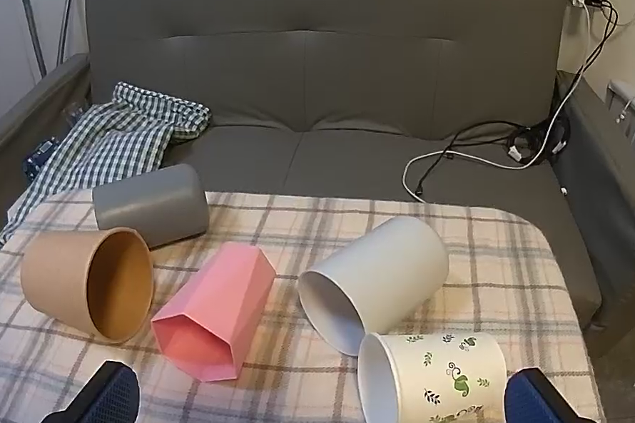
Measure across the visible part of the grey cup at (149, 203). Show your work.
Physical span ≈ 6.7 cm
Endpoints: (141, 174), (161, 245)
Apparent span = √((161 − 141)² + (245 − 174)²) = 74 px
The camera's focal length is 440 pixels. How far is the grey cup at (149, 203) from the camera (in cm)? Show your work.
Depth = focal length × physical span / apparent span = 440 × 6.7 / 74 = 39.8 cm
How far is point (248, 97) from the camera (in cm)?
96.8
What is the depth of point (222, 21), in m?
0.879
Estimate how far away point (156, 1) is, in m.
0.862
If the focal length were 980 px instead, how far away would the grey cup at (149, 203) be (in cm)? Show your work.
Depth = focal length × physical span / apparent span = 980 × 6.7 / 74 = 88.7 cm
